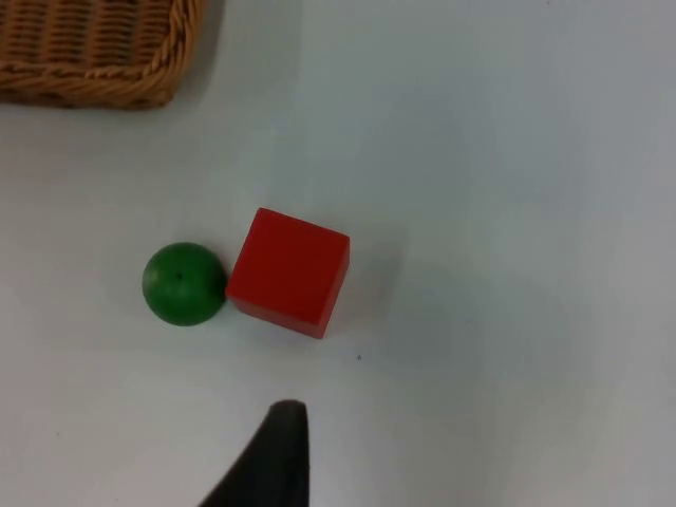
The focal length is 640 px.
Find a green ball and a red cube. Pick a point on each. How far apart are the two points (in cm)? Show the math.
Green ball: at (185, 283), depth ≈ 32.7 cm
Red cube: at (287, 270), depth ≈ 32.0 cm
Offset in the image plane ≈ 5.3 cm
Depth offset = 32.7 - 32.0 = 0.7 cm
Total distance = √(offset in the image plane² + depth offset²) = √(5.3² + 0.7²) = 5.3 cm
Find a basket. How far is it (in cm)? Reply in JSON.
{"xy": [96, 54], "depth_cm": 39.4}
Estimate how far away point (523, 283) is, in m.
0.369
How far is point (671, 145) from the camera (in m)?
0.392
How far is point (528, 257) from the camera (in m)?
0.373
